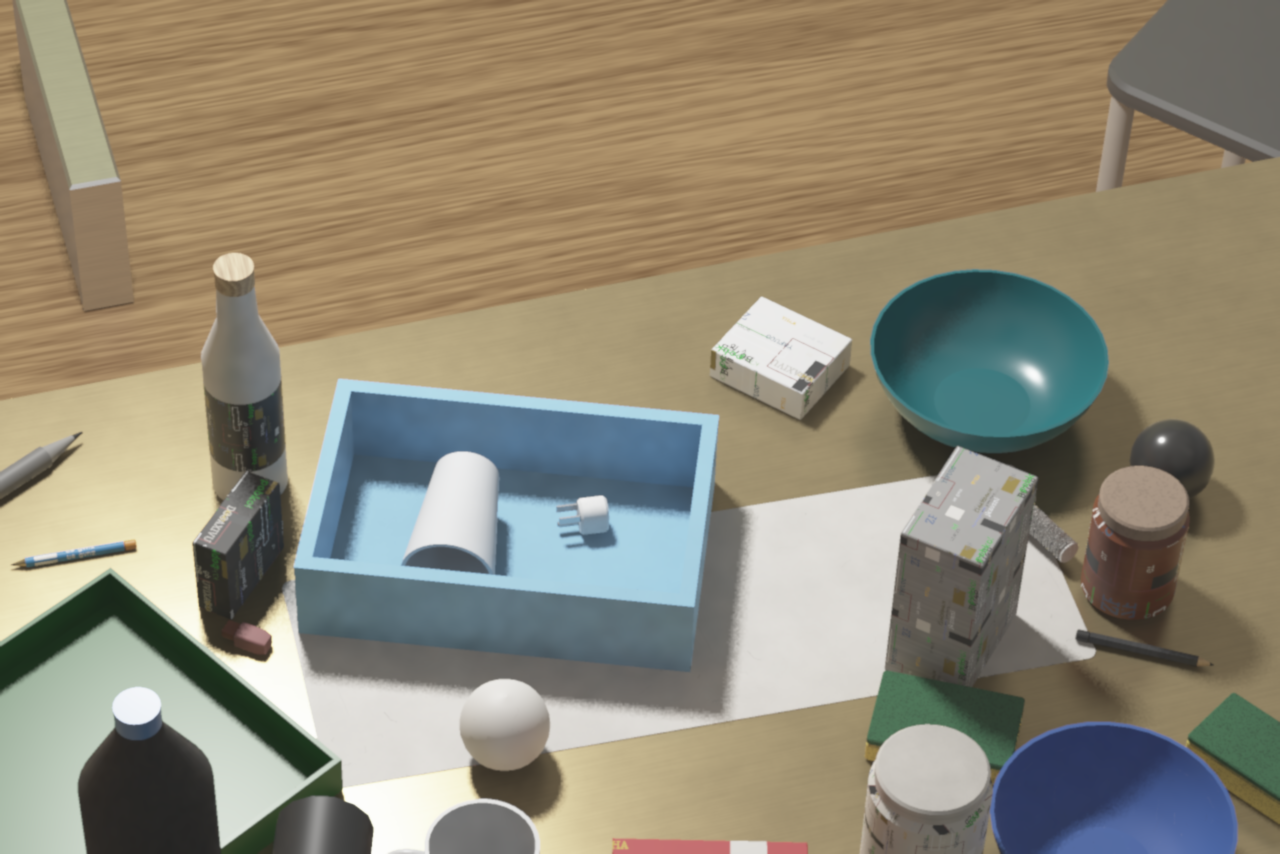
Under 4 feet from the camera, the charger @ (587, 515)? no
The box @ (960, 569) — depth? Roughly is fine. Around 8 feet.
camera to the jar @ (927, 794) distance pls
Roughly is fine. It's about 8 feet away.
